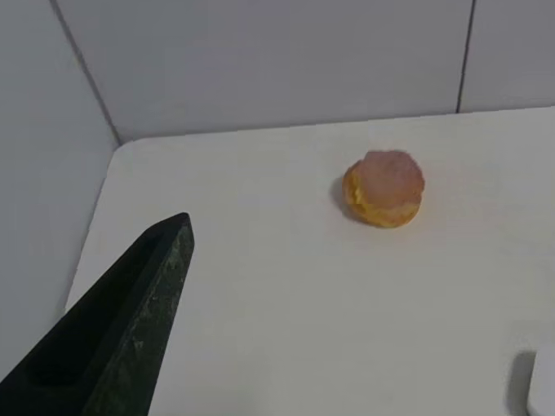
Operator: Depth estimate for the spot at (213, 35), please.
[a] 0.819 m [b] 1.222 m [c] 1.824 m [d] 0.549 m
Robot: d
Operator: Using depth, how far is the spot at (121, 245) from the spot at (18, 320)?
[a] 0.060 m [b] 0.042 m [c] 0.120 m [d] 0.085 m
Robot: c
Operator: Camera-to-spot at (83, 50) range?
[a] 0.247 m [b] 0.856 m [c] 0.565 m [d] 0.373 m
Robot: c
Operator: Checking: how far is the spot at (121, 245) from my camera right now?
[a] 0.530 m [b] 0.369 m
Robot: a
